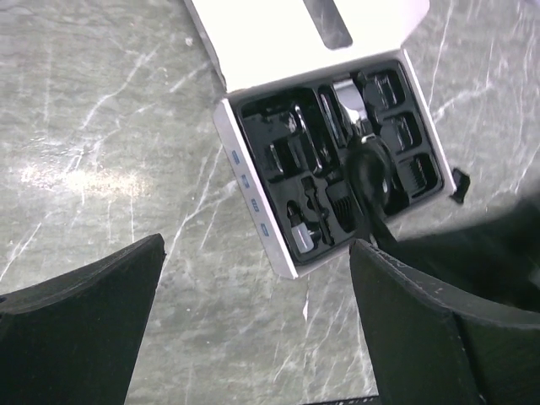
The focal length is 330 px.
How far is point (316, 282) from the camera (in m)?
0.432
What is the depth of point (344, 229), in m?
0.393
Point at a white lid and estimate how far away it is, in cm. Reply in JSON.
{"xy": [263, 41], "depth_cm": 36.6}
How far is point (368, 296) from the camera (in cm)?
12.2
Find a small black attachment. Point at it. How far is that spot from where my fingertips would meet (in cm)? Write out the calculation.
Where the fingertips would meet: pixel (255, 244), depth ≈ 14.9 cm
Small black attachment: pixel (461, 179), depth ≈ 53.3 cm
Ahead = object depth - fingertip depth = 53.3 - 14.9 = 38.4 cm
Right of the fingertips ≈ 32.0 cm
Down from the fingertips ≈ -5.9 cm
Distance = sqrt(ahead^2 + right^2 + down^2) = sqrt(38.4^2 + 32.0^2 + (-5.9)^2) = 50.3 cm
